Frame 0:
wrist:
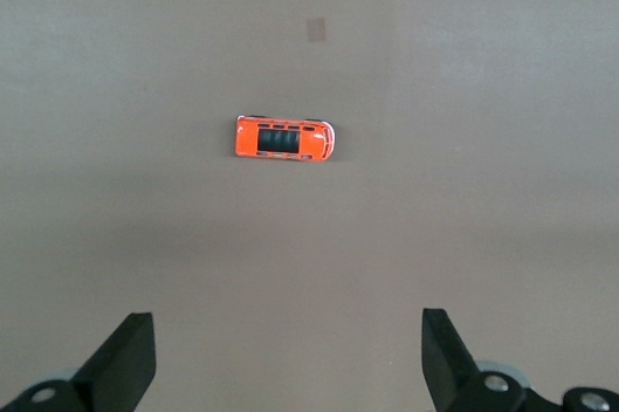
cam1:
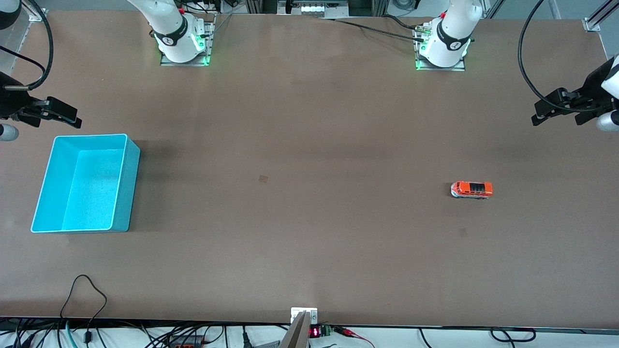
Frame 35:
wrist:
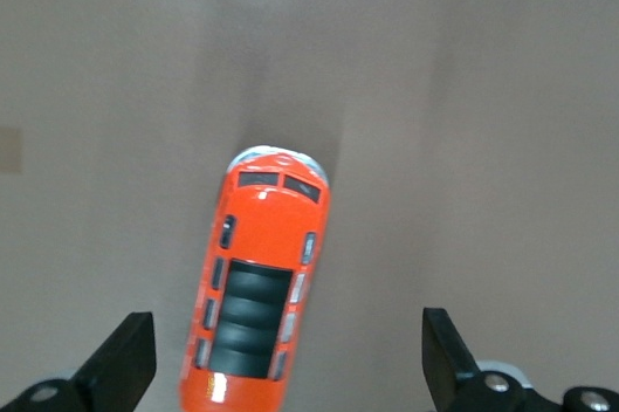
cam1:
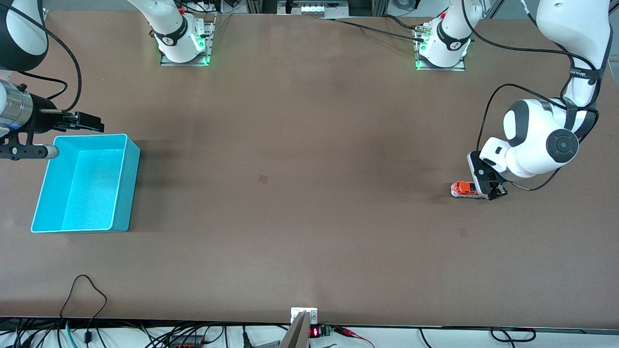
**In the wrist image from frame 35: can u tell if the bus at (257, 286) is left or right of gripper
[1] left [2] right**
[1] left

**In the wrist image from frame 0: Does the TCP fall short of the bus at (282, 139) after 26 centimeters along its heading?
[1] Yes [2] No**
[1] Yes

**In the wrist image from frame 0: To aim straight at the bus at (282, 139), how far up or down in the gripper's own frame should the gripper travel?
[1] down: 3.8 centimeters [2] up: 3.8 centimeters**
[2] up: 3.8 centimeters

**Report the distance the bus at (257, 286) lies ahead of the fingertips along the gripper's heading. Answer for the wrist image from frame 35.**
2.3 centimeters

